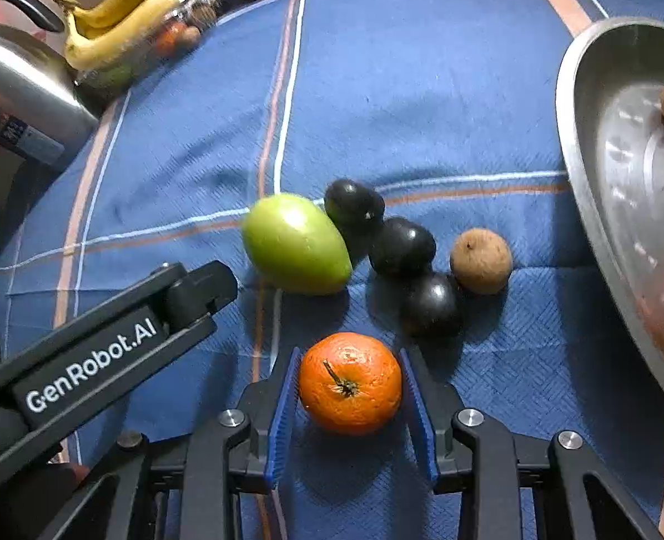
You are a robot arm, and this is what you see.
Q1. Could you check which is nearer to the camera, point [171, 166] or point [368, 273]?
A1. Pretty sure it's point [368, 273].

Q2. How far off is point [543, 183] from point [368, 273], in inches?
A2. Estimated: 3.7 inches.

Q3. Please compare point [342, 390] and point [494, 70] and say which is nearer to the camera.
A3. That's point [342, 390].

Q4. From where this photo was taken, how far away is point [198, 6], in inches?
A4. Approximately 8.9 inches.

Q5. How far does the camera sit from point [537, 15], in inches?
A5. Estimated at 5.9 inches.

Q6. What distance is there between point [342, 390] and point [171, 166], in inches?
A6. Roughly 7.8 inches in a straight line.

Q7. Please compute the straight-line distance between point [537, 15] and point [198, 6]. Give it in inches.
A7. Close to 11.1 inches.

